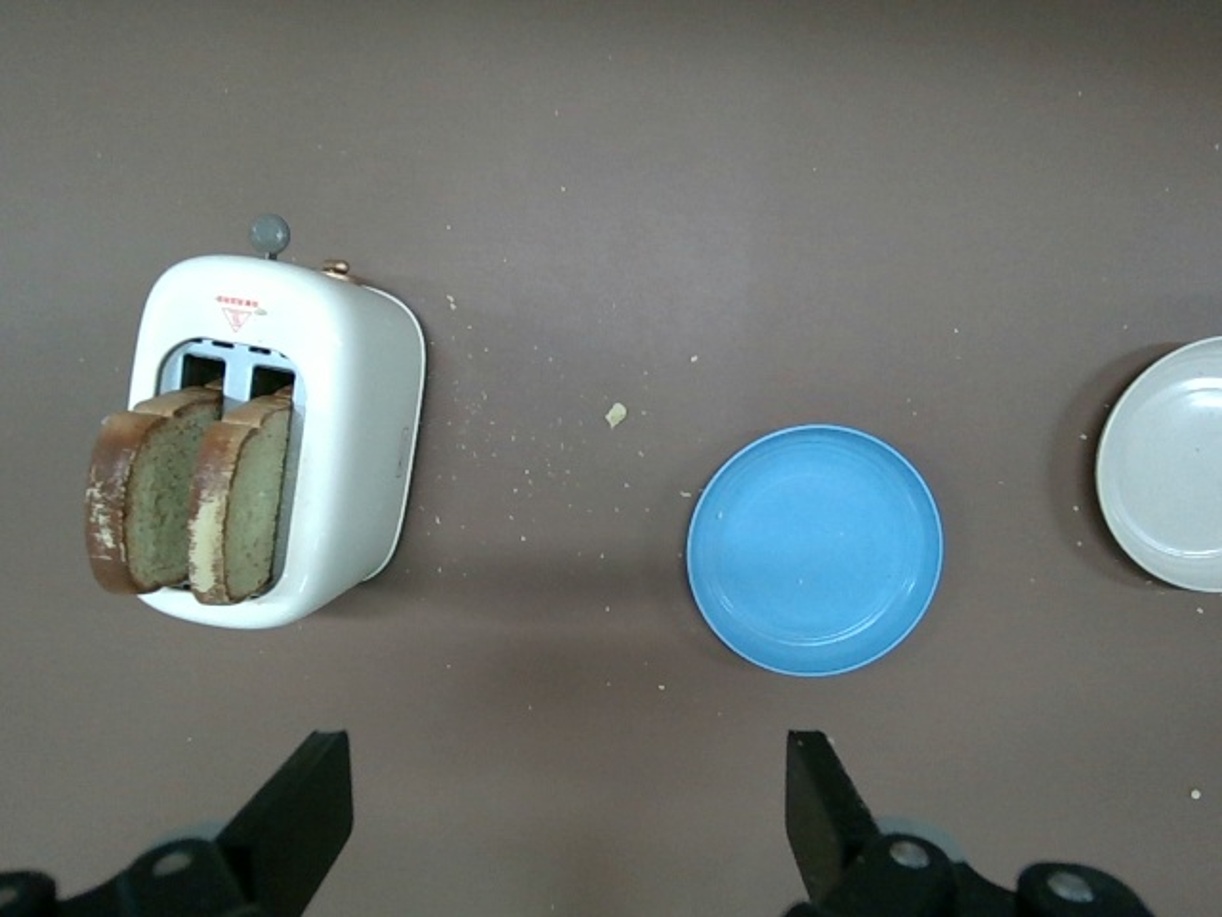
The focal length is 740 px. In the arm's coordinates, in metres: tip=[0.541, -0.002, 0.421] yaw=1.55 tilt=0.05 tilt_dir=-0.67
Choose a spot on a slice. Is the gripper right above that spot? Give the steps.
Slice: at (138, 495)
Where the gripper would land: (620, 477)
Error right in the image ~ -0.239 m
Error up in the image ~ 0.025 m (as if seen from straight overhead; perspective puts the point's pixel below the landing spot)
Image right, in the arm's axes = (cos(yaw), sin(yaw)) = (cos(1.55), sin(1.55)) = (0.021, 1.000)
Image up, in the arm's axes = (-sin(yaw), cos(yaw)) = (-1.000, 0.021)
Move = error right * image right + error up * image up = -0.239 * (0.021, 1.000) + 0.025 * (-1.000, 0.021) = (-0.030, -0.238) m
New position = tip + move = (0.541, -0.002) + (-0.030, -0.238) = (0.511, -0.240) m
Length of the move = sqrt((-0.030)**2 + (-0.238)**2) = 0.240 m
Lined up (within 0.02 m)? 0.240 >= 0.02, so no
